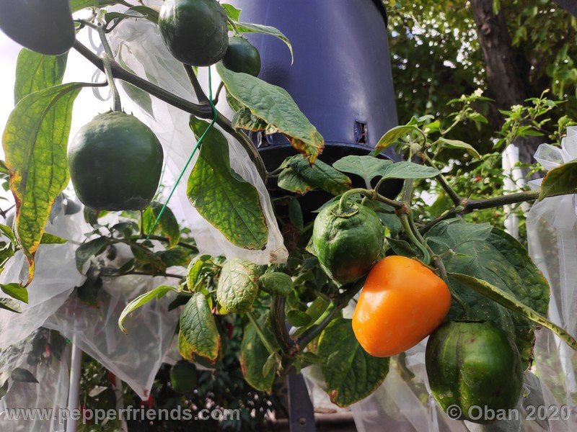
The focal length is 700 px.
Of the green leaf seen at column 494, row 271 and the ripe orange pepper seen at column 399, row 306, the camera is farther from the green leaf.
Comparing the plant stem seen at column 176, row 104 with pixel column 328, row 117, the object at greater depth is pixel column 328, row 117.
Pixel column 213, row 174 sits 0.401 meters from the camera.
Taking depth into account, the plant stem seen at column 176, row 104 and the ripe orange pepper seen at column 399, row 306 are 0.158 meters apart.
